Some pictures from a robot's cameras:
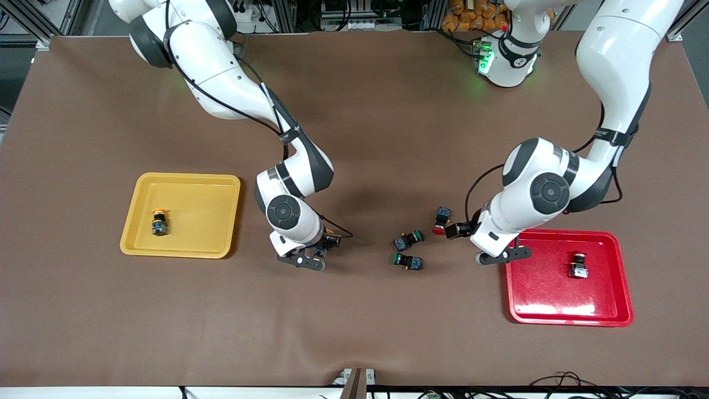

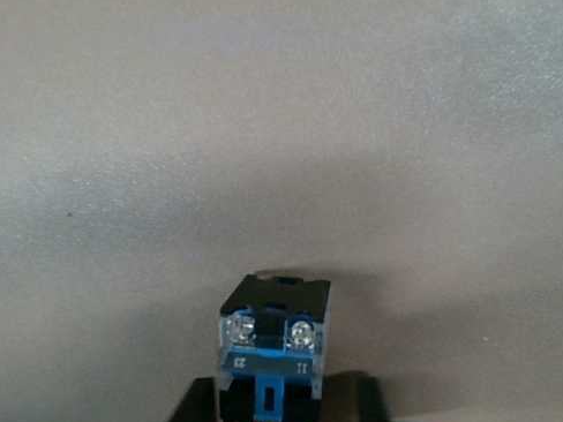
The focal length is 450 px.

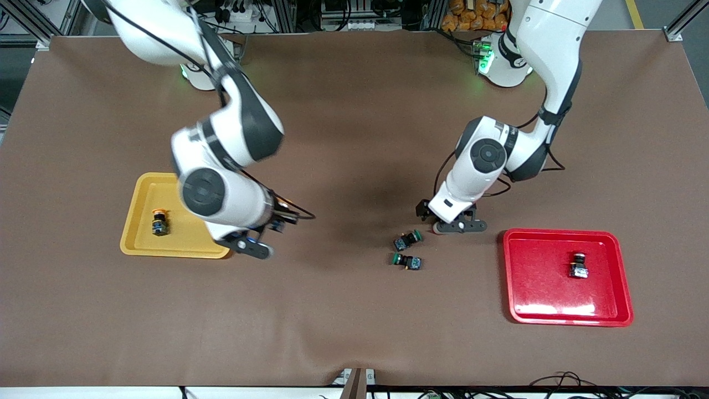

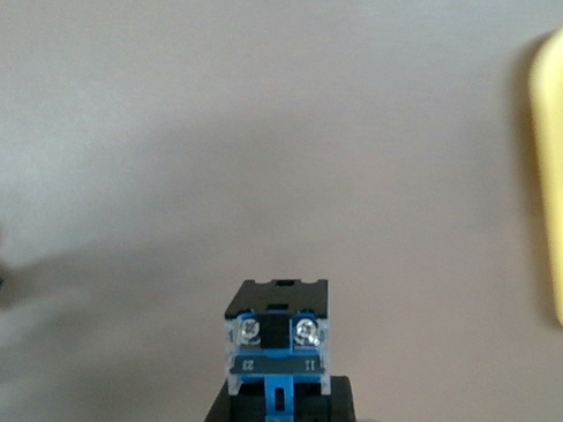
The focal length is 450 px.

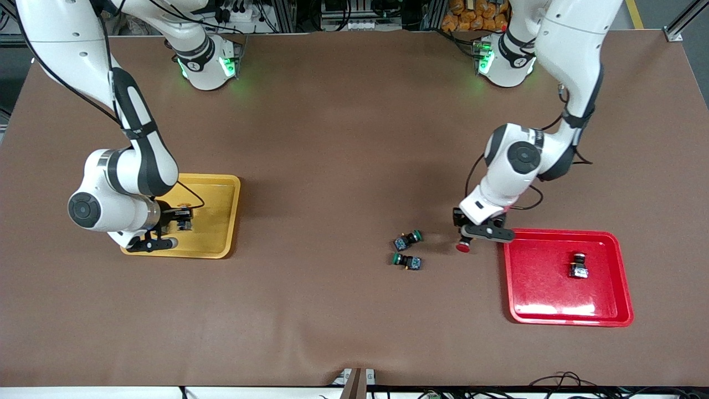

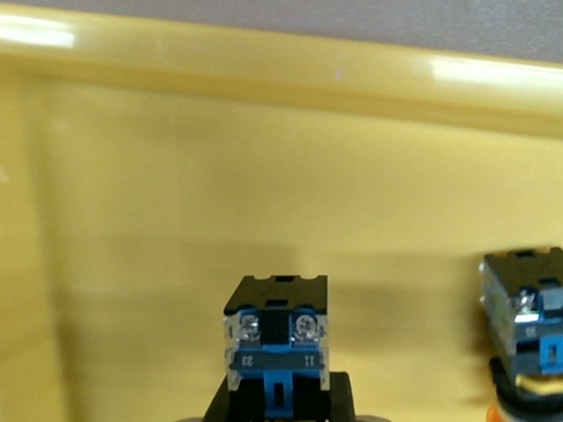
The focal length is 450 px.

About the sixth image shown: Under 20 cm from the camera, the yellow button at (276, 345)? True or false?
True.
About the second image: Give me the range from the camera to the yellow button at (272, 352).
12 cm.
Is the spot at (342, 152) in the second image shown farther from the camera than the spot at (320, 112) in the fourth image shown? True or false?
False.
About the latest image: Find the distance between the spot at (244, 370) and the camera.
13 cm.
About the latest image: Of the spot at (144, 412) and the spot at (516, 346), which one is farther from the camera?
The spot at (144, 412).
